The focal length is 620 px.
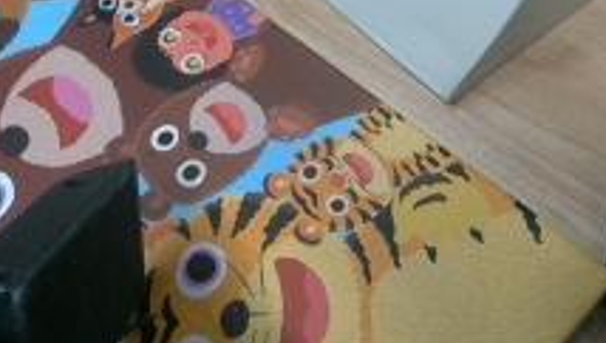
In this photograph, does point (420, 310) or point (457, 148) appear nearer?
point (420, 310)

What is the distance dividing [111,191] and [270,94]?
4.5cm

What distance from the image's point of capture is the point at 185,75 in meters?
0.12

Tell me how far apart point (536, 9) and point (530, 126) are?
2.2 centimetres

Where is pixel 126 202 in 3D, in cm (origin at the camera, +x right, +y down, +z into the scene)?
(-2.5, 0.4, 8.6)

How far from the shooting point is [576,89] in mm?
120

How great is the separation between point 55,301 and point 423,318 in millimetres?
53

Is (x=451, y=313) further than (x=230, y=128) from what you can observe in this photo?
No

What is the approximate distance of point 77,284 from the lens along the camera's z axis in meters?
0.07

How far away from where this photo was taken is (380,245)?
10.0 centimetres

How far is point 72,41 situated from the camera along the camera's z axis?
0.13 meters

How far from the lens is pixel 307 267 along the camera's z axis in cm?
10.0

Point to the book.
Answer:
[151,185]

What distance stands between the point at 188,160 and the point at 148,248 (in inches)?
0.70

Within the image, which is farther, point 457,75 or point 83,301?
point 457,75

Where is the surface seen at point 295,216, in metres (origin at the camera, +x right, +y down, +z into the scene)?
(-0.001, 0.008, 0.105)

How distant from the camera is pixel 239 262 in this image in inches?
4.05

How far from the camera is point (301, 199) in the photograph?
0.350ft
